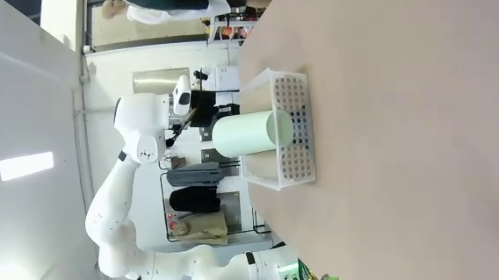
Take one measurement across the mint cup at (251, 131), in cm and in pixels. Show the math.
Physical size ~ 7.2 cm
Edge pixels: (249, 113), (255, 153)
Size in pixels = sqrt((255 - 249)**2 + (153 - 113)**2) = 40 px
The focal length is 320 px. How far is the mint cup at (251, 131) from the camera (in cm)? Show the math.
Depth = focal length * physical size / size in pixels = 320 * 7.2 / 40 = 57.6 cm
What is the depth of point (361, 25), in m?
0.336
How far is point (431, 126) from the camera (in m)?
0.254
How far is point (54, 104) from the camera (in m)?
3.008
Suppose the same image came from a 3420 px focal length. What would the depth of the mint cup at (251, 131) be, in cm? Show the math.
Depth = focal length * physical size / size in pixels = 3420 * 7.2 / 40 = 615.6 cm
